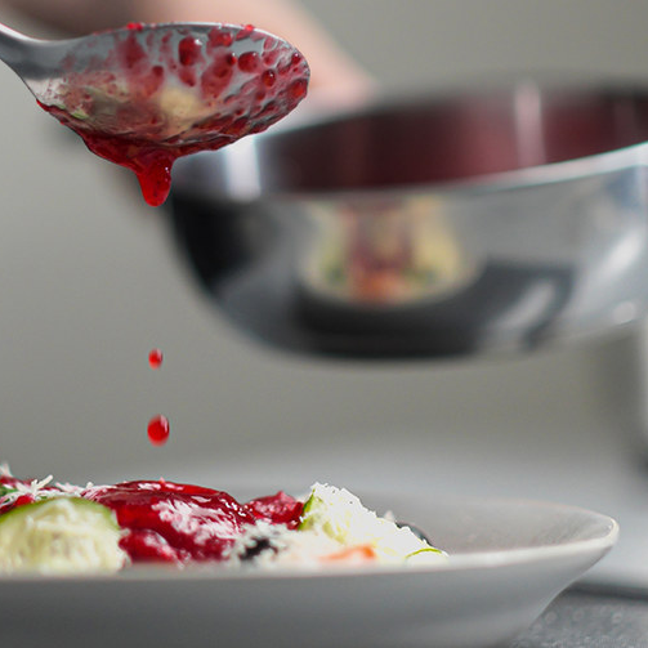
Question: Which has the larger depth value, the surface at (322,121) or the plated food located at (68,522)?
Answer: The surface at (322,121) sits farther back.

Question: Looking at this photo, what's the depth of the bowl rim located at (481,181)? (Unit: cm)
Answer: I'd estimate 60.9 cm.

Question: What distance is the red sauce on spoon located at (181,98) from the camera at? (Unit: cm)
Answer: About 47.7 cm from the camera.

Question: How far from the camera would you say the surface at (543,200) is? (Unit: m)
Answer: Roughly 0.556 m.

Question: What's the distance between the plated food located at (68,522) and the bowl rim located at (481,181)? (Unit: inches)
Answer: I get 9.4 in.

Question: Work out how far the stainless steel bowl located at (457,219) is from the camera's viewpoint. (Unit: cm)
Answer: Approximately 56.1 cm.

